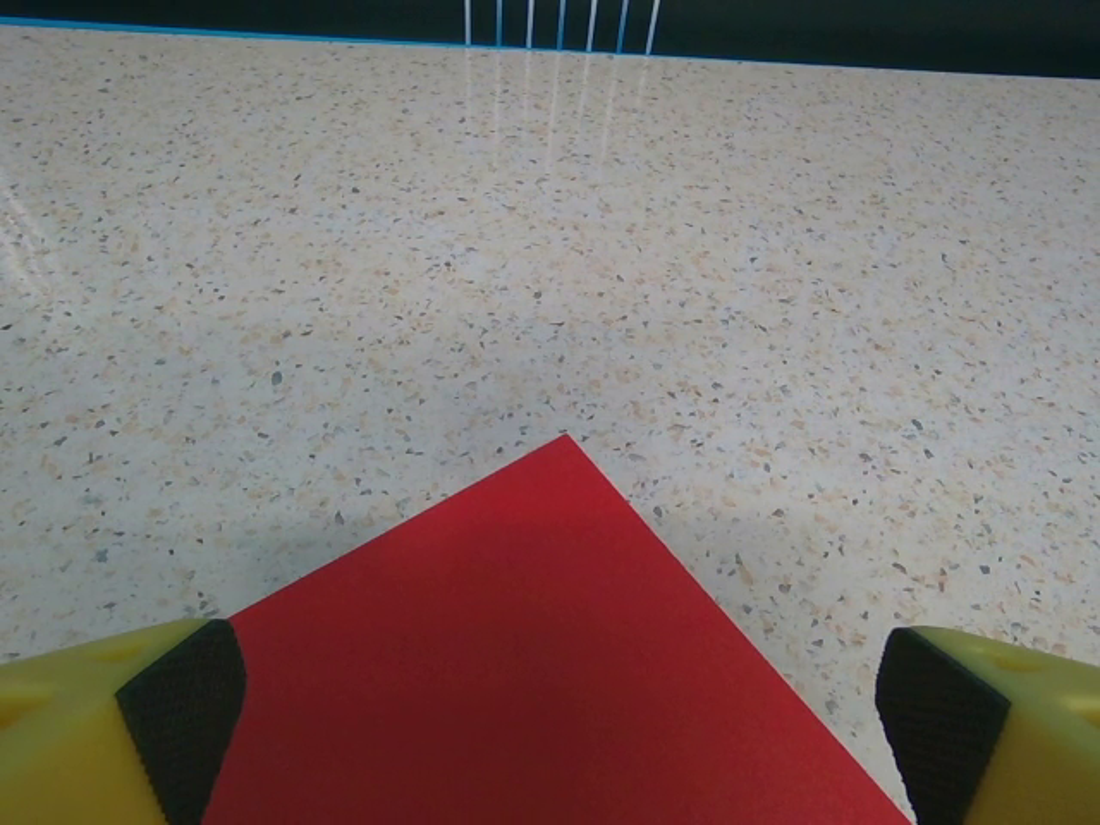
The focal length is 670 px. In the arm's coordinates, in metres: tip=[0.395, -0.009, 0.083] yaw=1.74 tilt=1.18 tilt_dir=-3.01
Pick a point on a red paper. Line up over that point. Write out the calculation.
Red paper: at (513, 660)
Going straight down, the gripper lands at: (528, 775)
Gap right in the image: about -0.005 m
Gap up in the image: about 0.025 m
Image right, in the arm's axes = (cos(yaw), sin(yaw)) = (cos(1.74), sin(1.74)) = (-0.168, 0.986)
Image up, in the arm's axes = (-sin(yaw), cos(yaw)) = (-0.986, -0.168)
Move = gap right * image right + gap up * image up = -0.005 * (-0.168, 0.986) + 0.025 * (-0.986, -0.168) = (-0.024, -0.009) m
Target = tip + move = (0.395, -0.009) + (-0.024, -0.009) = (0.371, -0.018) m
Distance to move = sqrt((-0.024)^2 + (-0.009)^2) = 0.026 m
Already lined up (within 0.02 m)? 0.026 >= 0.02, so no
